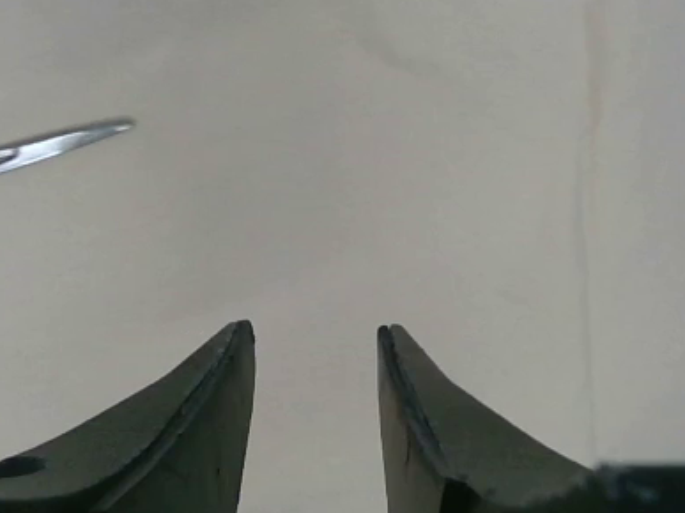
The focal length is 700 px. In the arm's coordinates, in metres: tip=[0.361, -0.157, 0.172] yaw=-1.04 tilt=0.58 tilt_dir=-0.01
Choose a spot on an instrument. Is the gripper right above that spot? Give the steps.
Instrument: at (23, 153)
Spot straight below the gripper: (215, 160)
Gap right in the picture ≈ -0.072 m
Gap up in the picture ≈ 0.008 m
Picture right, in the arm's axes = (cos(yaw), sin(yaw)) = (cos(-1.04), sin(-1.04)) = (0.506, -0.862)
Picture up, in the arm's axes = (-sin(yaw), cos(yaw)) = (0.862, 0.506)
Move = gap right × picture right + gap up × picture up = -0.072 × (0.506, -0.862) + 0.008 × (0.862, 0.506) = (-0.030, 0.066) m
New position = tip + move = (0.361, -0.157) + (-0.030, 0.066) = (0.331, -0.091) m
Distance to move = √((-0.030)² + 0.066²) = 0.072 m
Lined up (within 0.02 m)? 0.072 ≥ 0.02, so no
